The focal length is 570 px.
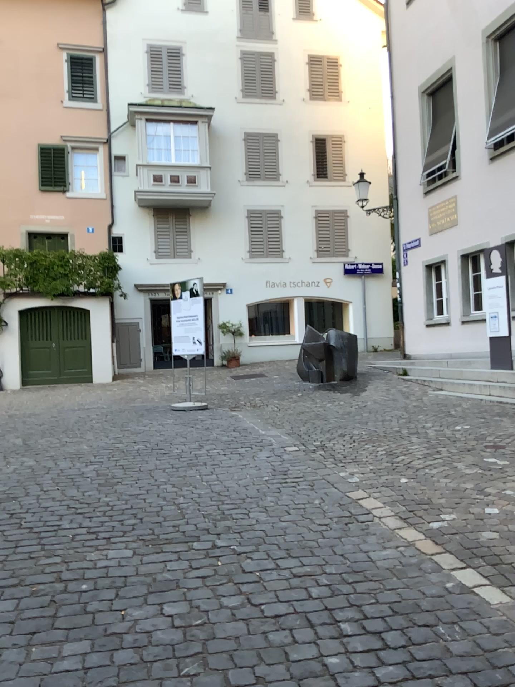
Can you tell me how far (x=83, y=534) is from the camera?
3.79 metres

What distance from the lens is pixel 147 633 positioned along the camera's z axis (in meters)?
2.54

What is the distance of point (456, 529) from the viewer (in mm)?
3668

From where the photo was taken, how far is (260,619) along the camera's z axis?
104 inches

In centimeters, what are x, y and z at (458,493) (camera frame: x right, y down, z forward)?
(153, 119, 429)

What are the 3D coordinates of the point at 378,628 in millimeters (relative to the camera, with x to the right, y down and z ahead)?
(550, 1316, 2566)

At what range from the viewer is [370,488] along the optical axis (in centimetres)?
460

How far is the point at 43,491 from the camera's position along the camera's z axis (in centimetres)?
494

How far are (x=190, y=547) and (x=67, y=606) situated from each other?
878 millimetres

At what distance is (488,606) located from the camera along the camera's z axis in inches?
107

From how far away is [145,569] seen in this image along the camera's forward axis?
10.6 ft

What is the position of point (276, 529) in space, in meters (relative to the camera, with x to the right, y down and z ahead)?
(0.13, 1.30, 3.83)

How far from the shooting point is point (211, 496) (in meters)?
4.61

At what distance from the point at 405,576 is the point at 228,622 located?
1.03 m
